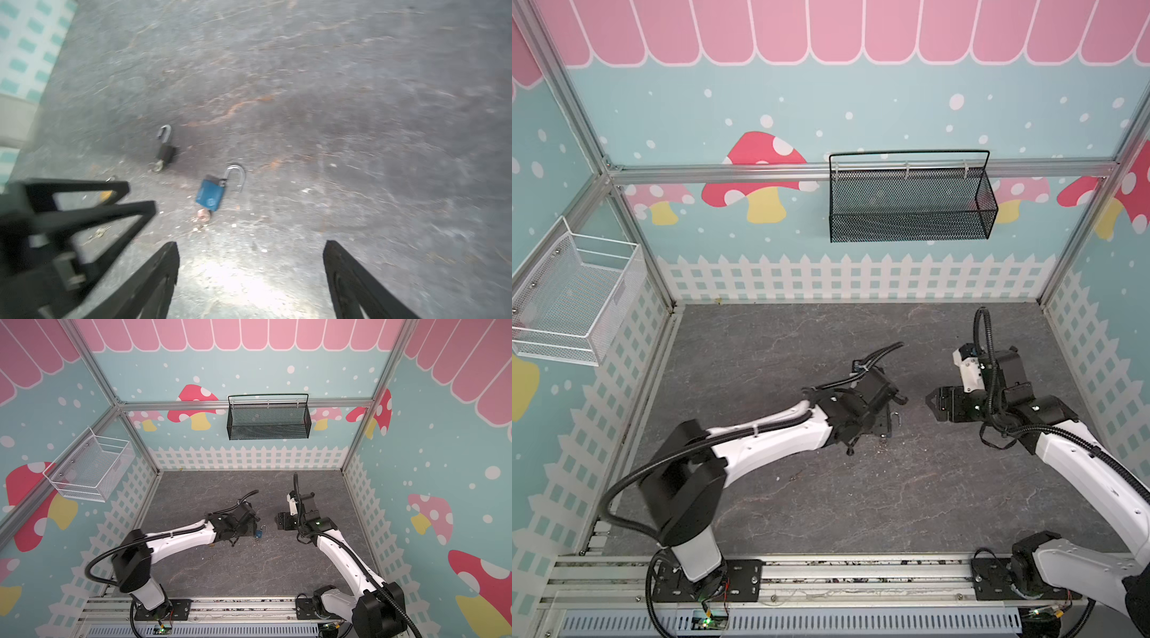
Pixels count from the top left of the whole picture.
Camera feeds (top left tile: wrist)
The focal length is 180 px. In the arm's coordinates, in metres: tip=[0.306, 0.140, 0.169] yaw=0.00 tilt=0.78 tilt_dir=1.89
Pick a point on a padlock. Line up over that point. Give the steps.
Padlock: pixel (211, 195)
Where the gripper would land: (285, 224)
Gap right in the image: about -0.106 m
Gap up in the image: about 0.038 m
Image right, in the arm's axes = (cos(yaw), sin(yaw)) = (cos(0.00), sin(0.00)) = (1.000, 0.000)
Image up, in the arm's axes = (-sin(yaw), cos(yaw)) = (0.000, 1.000)
Move = gap right * image right + gap up * image up = -0.106 * (1.000, 0.000) + 0.038 * (0.000, 1.000) = (-0.106, 0.038) m
Goal = tip + move = (0.306, 0.140) + (-0.106, 0.038) = (0.200, 0.178) m
Distance to move = sqrt((-0.106)^2 + 0.038^2) = 0.113 m
Lined up to begin with (within 0.02 m)? 0.113 >= 0.02, so no
